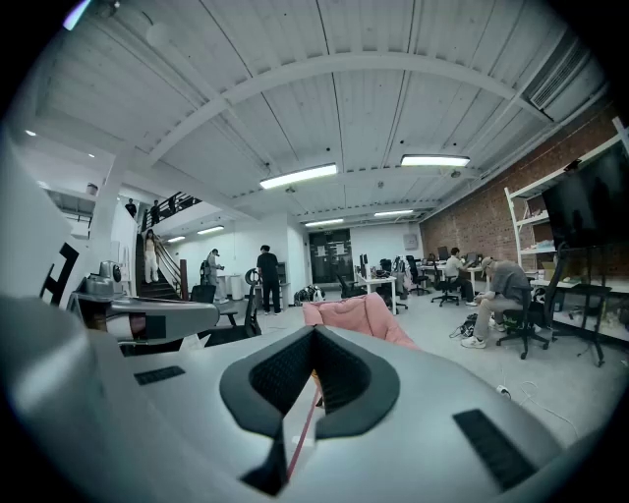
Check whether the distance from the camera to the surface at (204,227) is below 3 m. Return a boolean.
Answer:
False
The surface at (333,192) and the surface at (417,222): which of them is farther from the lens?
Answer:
I think the surface at (417,222).
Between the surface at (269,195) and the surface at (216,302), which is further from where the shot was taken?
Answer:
The surface at (216,302) sits farther back.
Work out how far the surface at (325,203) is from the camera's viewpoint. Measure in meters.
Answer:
About 4.17 m.
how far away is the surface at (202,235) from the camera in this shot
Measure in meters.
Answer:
It's about 4.52 m away.
